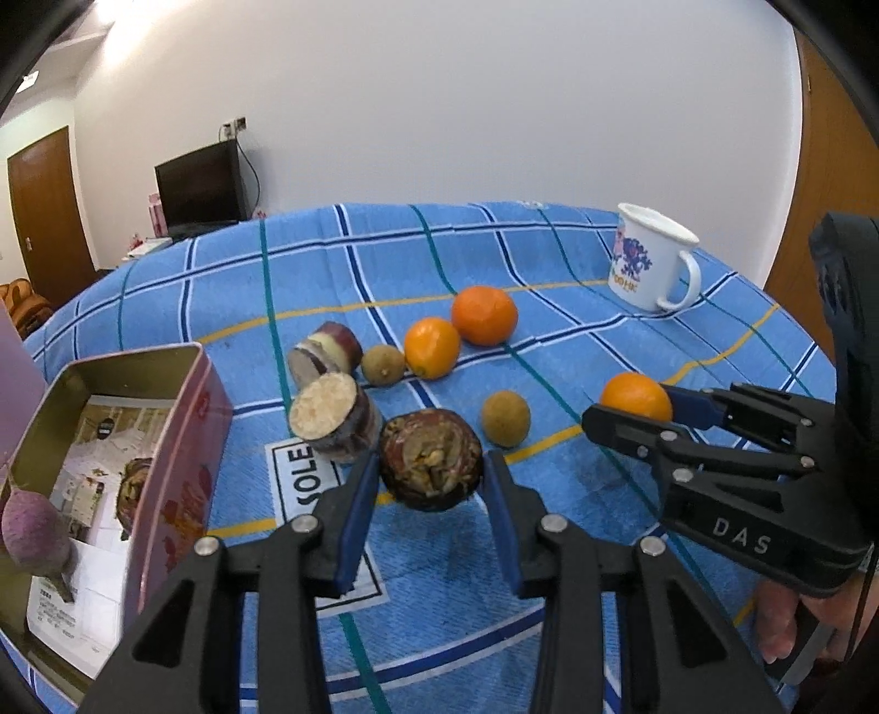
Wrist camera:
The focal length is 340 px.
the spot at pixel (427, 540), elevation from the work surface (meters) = 0.00
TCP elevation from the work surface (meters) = 0.03
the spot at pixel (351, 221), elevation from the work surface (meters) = 0.06
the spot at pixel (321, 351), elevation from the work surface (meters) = 0.03
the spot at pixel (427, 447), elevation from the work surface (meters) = 0.05
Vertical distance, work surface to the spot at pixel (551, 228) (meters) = 0.04
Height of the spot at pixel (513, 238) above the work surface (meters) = 0.03
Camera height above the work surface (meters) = 0.14
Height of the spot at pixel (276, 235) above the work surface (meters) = 0.05
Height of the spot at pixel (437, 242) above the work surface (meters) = 0.03
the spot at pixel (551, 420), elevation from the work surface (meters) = 0.00
